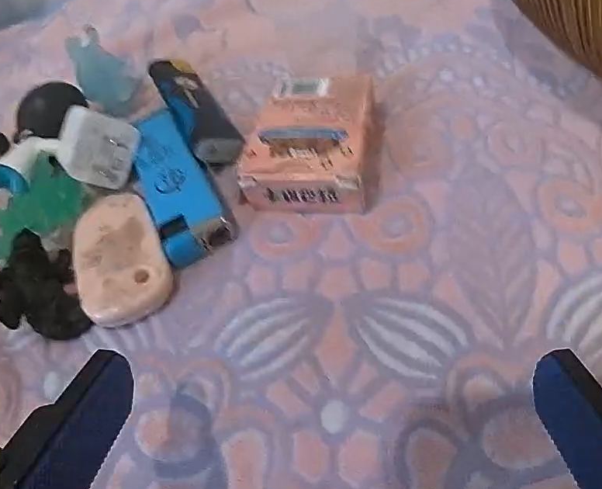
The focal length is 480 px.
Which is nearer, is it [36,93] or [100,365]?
[100,365]

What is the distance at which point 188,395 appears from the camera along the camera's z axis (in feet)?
0.439

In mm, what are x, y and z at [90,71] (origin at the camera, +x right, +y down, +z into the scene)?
(-107, -84, 212)

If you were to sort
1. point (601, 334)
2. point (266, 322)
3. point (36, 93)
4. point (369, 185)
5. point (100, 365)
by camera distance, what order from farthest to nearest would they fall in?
1. point (36, 93)
2. point (369, 185)
3. point (266, 322)
4. point (601, 334)
5. point (100, 365)

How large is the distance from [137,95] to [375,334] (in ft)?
0.587

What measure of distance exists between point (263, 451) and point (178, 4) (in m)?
0.255

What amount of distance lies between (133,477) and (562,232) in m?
0.151

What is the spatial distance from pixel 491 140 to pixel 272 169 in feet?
0.269

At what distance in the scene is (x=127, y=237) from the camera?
0.162 metres

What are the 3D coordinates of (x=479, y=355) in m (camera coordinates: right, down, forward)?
(0.048, 0.031, 0.122)

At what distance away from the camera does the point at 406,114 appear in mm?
183

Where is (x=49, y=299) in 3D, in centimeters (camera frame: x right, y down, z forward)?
(-8.7, 2.0, 14.9)

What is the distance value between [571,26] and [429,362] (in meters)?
0.116

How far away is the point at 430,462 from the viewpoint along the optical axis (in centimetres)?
10.9

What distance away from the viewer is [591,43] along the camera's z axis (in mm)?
123

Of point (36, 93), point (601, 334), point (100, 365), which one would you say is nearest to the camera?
point (100, 365)

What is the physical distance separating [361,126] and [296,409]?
0.093m

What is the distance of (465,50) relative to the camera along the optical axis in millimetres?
201

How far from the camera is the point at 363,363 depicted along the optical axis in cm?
12.9

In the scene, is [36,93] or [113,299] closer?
[113,299]

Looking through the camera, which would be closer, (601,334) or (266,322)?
(601,334)

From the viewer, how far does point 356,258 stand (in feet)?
0.490

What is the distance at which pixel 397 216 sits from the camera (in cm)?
15.5
